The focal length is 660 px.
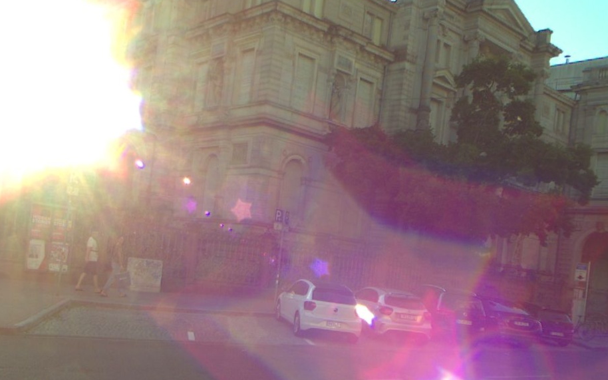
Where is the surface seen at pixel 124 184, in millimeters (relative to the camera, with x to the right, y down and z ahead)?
(-10970, -315, 39322)

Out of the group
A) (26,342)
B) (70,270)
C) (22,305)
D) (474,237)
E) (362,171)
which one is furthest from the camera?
(362,171)

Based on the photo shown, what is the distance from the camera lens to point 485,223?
27653mm

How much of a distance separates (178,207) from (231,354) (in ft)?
84.8

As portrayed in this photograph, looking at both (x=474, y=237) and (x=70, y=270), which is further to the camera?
(x=474, y=237)

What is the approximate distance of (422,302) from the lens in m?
19.1

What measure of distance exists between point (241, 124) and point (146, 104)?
29.9 feet

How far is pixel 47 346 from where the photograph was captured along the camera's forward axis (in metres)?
9.92

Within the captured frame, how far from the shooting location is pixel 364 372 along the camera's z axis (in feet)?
37.9

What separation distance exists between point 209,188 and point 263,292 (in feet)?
39.9

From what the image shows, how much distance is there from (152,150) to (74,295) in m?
21.0

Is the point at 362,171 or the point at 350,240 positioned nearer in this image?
the point at 362,171

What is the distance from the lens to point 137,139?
3669 centimetres

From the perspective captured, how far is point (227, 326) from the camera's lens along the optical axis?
55.0 ft

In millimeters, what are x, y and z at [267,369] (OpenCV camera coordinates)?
(-584, 2750, 10250)

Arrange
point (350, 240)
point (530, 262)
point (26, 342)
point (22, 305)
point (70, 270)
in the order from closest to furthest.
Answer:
point (26, 342) < point (22, 305) < point (70, 270) < point (350, 240) < point (530, 262)

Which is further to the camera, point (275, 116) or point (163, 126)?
point (163, 126)

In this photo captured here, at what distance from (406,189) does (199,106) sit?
13063 millimetres

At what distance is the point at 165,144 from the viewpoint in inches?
1458

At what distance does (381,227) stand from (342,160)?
608 cm

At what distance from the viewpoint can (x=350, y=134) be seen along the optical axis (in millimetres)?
33237

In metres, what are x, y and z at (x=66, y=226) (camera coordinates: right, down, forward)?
(-7.14, 1.04, 19.22)

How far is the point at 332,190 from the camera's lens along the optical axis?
117 feet
